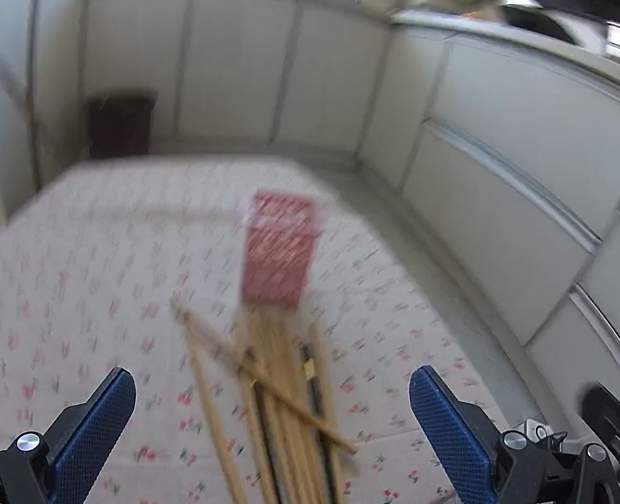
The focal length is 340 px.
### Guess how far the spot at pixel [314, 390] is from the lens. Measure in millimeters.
about 297 millimeters

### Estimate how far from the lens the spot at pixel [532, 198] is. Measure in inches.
about 27.5 inches

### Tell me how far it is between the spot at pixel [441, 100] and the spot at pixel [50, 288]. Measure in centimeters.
about 115.3 centimeters

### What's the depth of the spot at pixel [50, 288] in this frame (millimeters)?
about 302 millimeters

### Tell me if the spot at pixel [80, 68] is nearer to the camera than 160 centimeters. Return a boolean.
true

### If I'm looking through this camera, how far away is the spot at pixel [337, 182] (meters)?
about 1.430 meters

